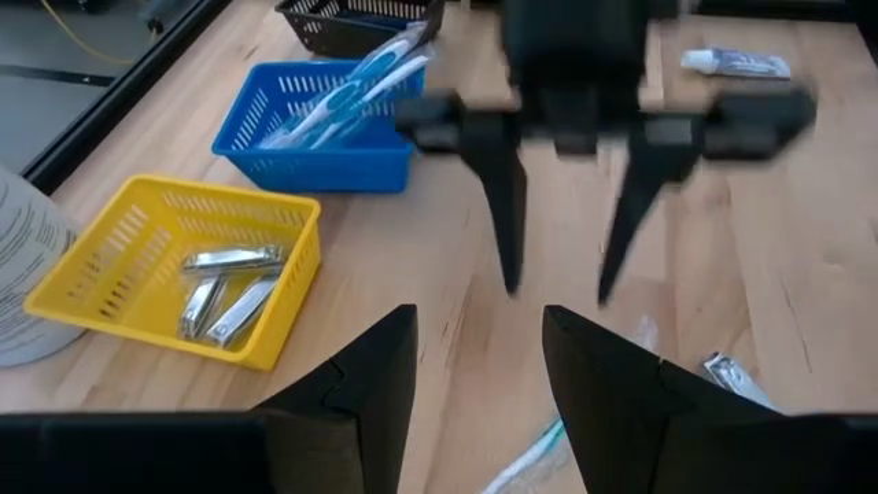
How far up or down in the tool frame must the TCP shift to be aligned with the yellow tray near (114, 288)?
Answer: Go 7.6 centimetres down.
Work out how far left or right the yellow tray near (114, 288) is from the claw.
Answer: Something like 24.3 centimetres left.
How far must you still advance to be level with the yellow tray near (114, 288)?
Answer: Approx. 18.5 centimetres.
